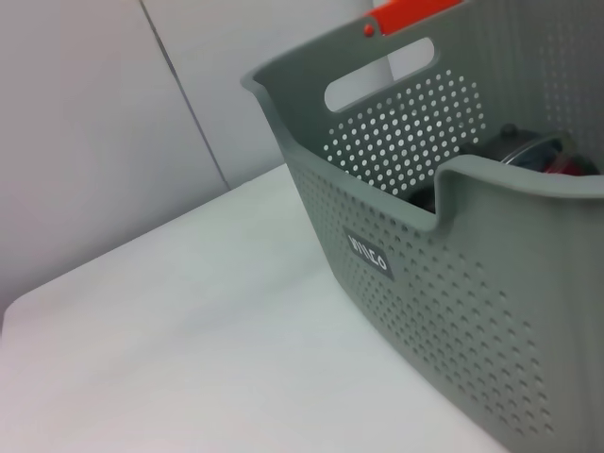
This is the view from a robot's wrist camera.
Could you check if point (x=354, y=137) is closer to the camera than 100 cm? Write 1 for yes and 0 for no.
1

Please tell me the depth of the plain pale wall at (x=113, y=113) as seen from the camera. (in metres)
~0.693 m

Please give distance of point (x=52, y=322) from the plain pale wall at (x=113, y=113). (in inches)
~10.0 in

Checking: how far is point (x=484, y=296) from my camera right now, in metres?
~0.241 m

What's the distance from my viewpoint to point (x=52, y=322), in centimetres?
~63.1 cm

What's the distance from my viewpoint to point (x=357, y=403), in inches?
~15.1 in

